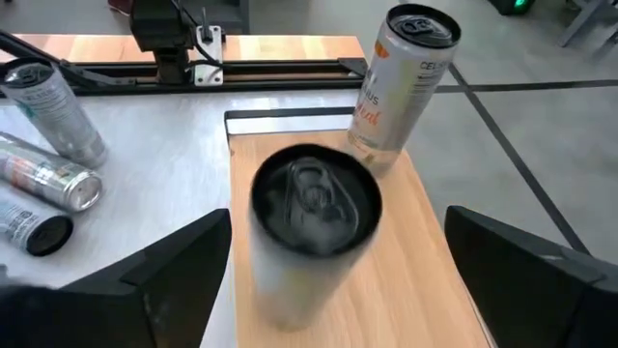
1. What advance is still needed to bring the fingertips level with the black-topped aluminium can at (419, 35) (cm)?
14.2 cm
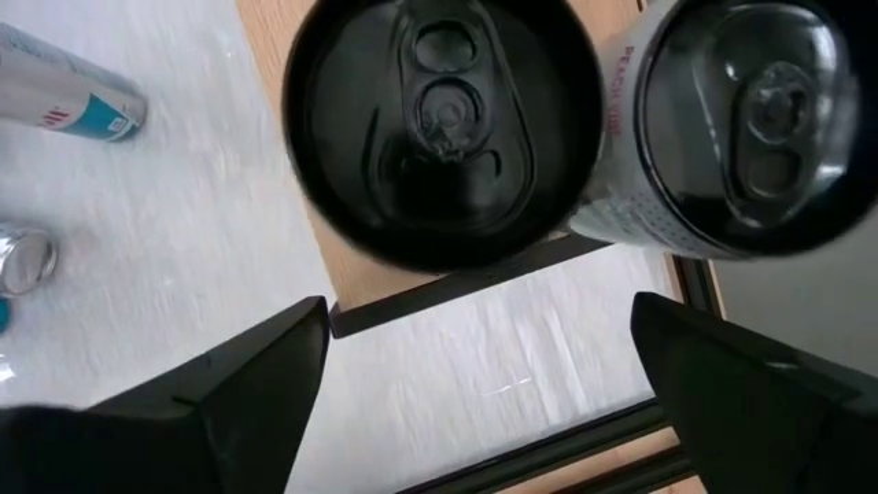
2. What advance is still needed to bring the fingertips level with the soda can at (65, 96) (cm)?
18.4 cm
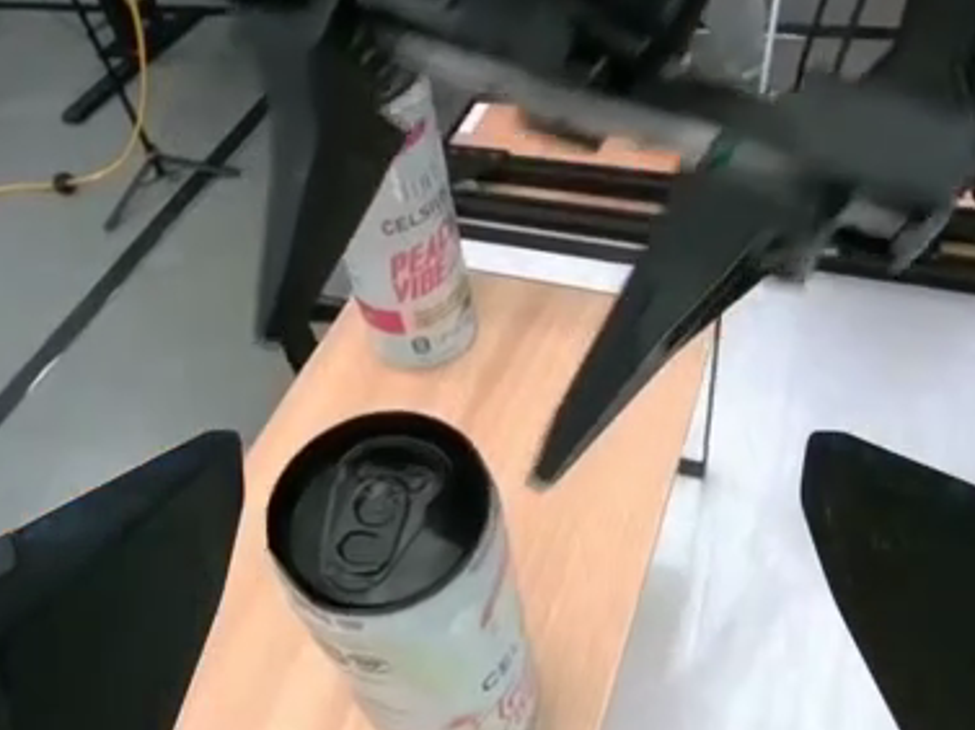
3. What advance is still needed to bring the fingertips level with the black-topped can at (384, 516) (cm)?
7.8 cm
